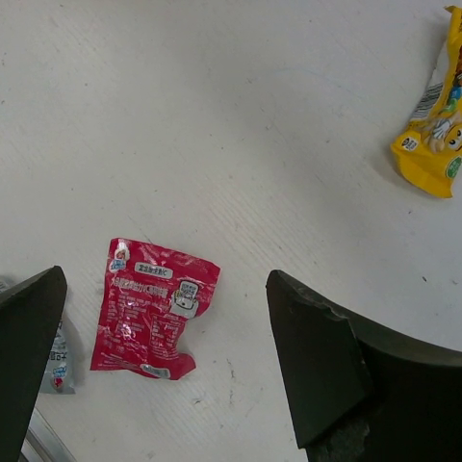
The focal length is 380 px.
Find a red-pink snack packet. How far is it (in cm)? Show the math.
Pixel: (160, 288)
Edges: (146, 375), (166, 248)
Span in pixels = √((166 - 146)² + (375 - 248)²) = 129 px
Real span ≈ 9.8 cm
Depth = focal length · real span / span in pixels = 380 · 9.8 / 129 = 28.9 cm
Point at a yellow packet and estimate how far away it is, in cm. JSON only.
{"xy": [434, 143], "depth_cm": 25.7}
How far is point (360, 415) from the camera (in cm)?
7.4
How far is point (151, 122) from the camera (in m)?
0.30
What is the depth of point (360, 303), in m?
0.28
